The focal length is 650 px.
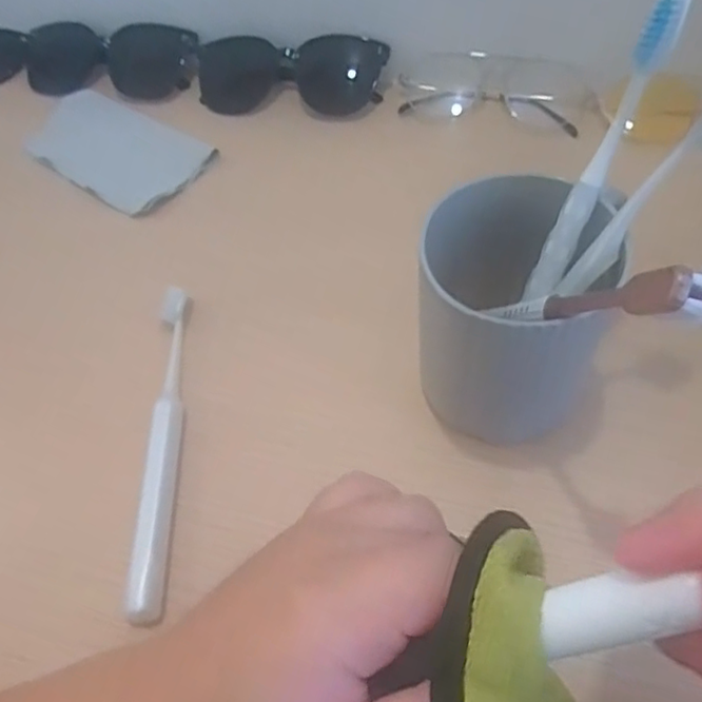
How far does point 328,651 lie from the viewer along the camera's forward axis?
0.164 metres

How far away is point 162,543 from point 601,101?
1.258ft

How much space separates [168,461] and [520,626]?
206 millimetres

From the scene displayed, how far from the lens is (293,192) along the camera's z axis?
0.441 metres

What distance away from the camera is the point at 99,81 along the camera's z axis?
0.494 metres

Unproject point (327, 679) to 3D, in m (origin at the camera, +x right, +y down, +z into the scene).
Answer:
(-0.006, 0.083, 0.164)

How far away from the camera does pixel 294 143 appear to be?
45.7 cm

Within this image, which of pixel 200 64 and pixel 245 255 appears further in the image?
pixel 200 64

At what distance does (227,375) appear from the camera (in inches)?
14.51

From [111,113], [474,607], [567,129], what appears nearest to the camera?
[474,607]

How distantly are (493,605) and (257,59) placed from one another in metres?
0.418

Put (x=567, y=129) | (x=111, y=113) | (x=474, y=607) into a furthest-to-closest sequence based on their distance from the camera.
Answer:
(x=111, y=113) → (x=567, y=129) → (x=474, y=607)

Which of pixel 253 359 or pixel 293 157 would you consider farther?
pixel 293 157

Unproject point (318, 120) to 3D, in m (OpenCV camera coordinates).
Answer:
(-0.023, -0.165, 0.465)

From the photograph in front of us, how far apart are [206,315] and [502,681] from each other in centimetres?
27.7

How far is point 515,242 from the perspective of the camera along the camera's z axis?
28.1 centimetres

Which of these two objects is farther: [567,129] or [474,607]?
[567,129]

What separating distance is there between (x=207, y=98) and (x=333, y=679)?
425 mm

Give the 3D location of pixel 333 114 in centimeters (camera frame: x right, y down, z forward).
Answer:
(-1.2, -16.8, 46.2)

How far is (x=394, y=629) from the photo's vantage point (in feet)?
0.558

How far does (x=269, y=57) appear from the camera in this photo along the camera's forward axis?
463 mm

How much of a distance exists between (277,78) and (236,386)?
242 mm

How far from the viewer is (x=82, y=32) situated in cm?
48.8
